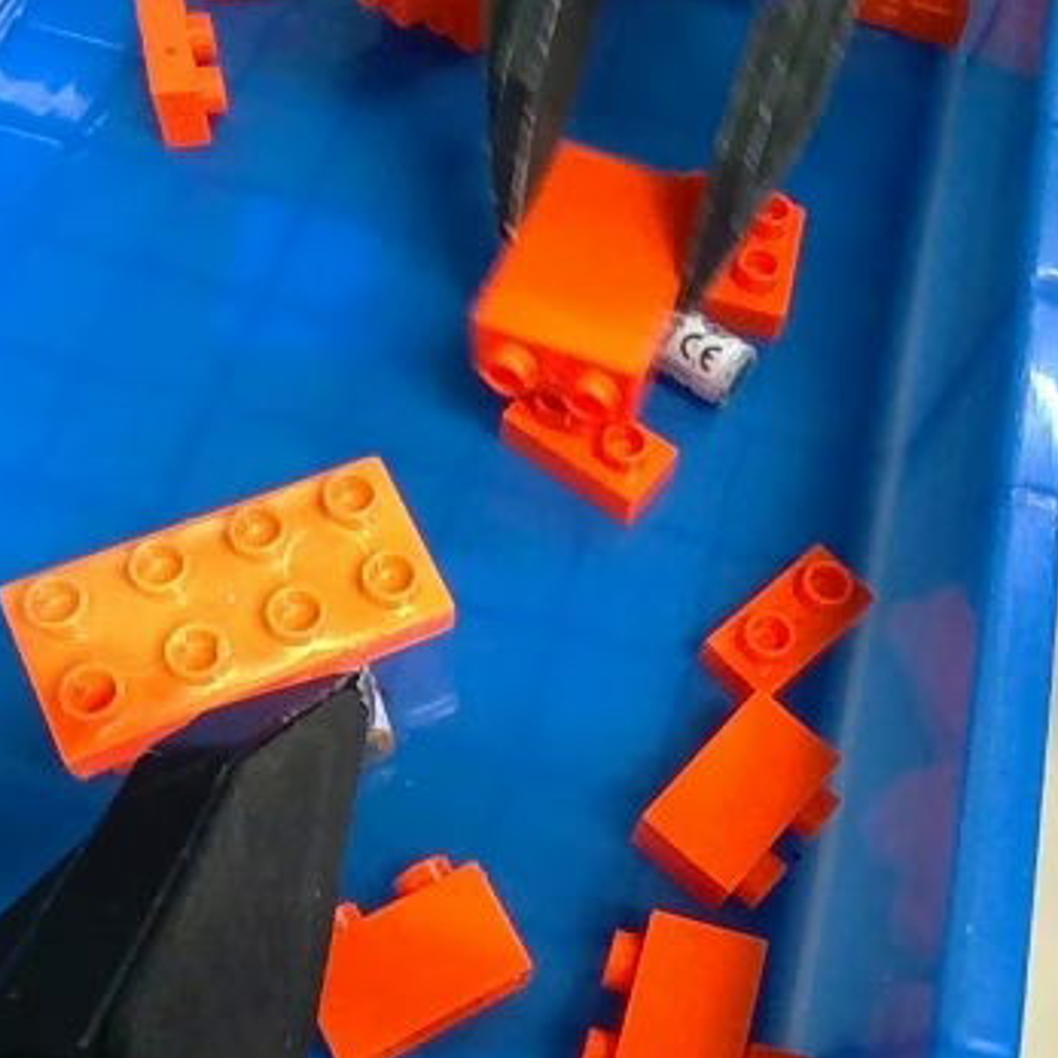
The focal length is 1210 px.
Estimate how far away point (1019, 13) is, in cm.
22.6
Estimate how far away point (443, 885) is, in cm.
17.0
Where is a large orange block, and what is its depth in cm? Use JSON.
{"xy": [596, 303], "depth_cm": 20.1}
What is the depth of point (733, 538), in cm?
21.3
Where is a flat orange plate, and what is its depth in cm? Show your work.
Position in the image: (227, 608)
Edge pixels: (34, 689), (419, 535)
Span in the image = √((419 − 34)² + (689 − 535)²) = 415 px
True span ≈ 5.7 cm
Distance = focal length × true span / span in the image = 1210 × 5.7 / 415 = 16.6 cm
